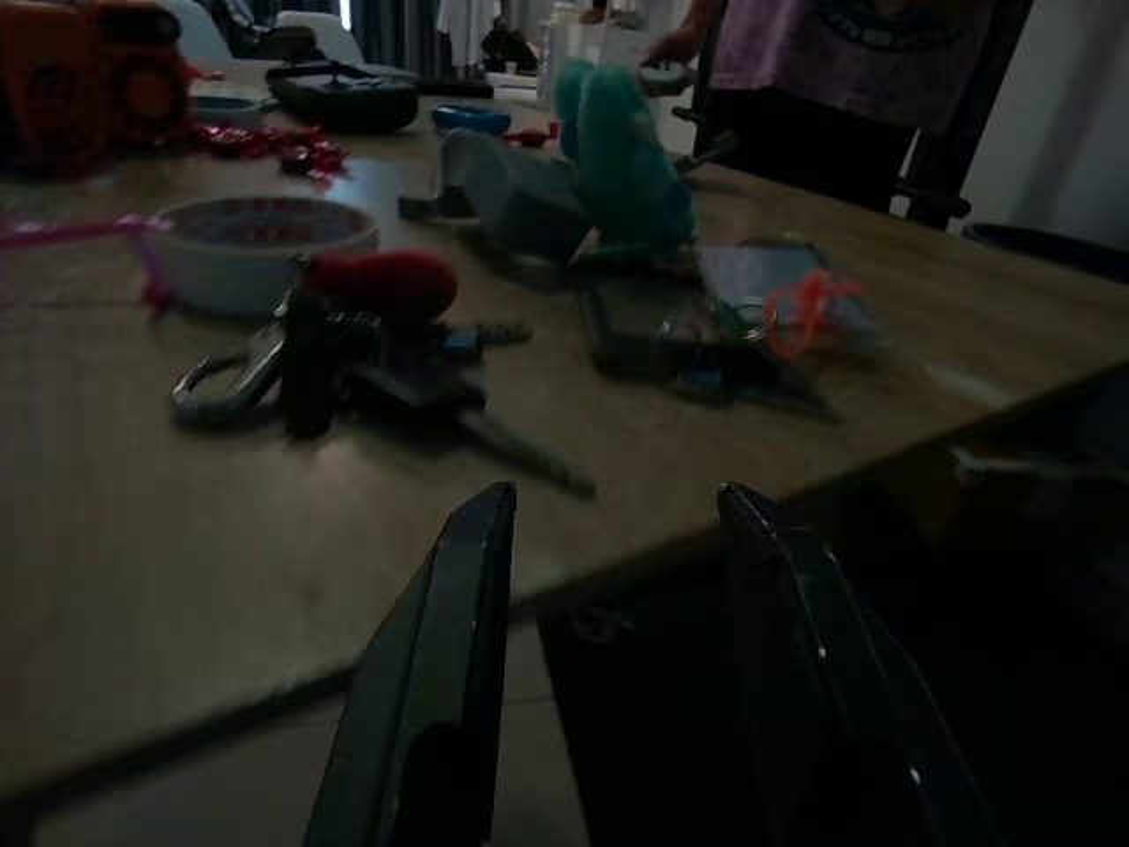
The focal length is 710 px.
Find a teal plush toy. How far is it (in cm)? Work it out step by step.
Location: (632, 193)
Endpoints: (577, 177), (657, 139)
Span in the image = sqrt((657 - 577)^2 + (177 - 139)^2) = 89 px
Actual span: about 5.5 cm
Distance = focal length * actual span / span in the image = 710 * 5.5 / 89 = 43.9 cm
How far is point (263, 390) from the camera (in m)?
0.27
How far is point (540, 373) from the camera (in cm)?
33.3
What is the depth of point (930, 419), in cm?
33.9
